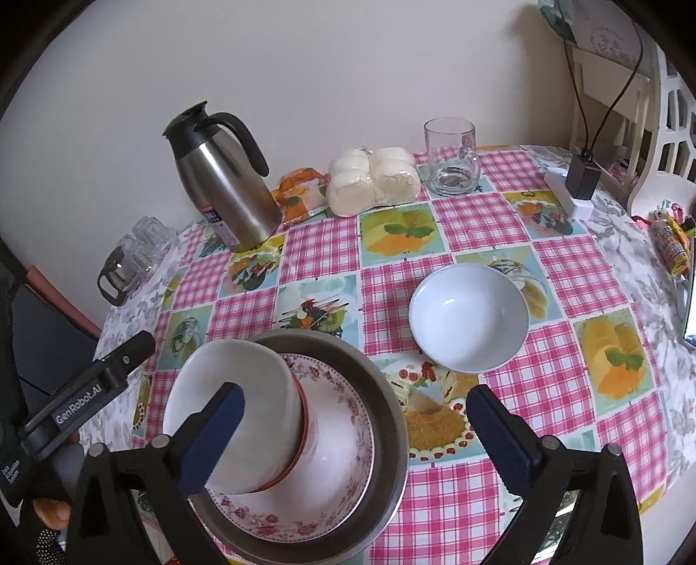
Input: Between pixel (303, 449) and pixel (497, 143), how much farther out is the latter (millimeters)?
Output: ~307 millimetres
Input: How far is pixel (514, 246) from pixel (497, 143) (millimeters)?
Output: ~356 millimetres
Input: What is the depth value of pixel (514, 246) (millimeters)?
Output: ~310 millimetres
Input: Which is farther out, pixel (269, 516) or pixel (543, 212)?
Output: pixel (543, 212)
